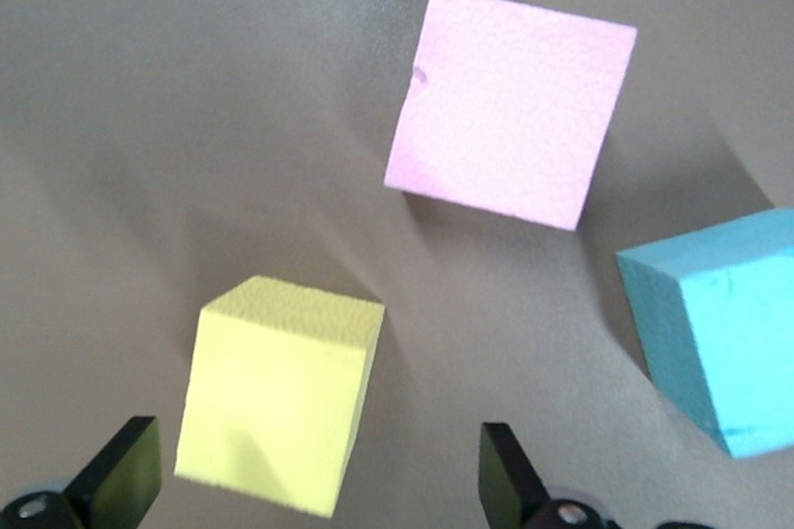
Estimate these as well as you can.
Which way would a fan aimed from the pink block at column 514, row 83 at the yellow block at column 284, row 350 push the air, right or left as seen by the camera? left
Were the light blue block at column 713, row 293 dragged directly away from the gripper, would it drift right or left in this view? right
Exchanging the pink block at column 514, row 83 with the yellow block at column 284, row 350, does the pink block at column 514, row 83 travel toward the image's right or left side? left
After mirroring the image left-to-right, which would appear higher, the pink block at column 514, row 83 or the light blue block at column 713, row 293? the pink block
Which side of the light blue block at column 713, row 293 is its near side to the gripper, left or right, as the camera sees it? left
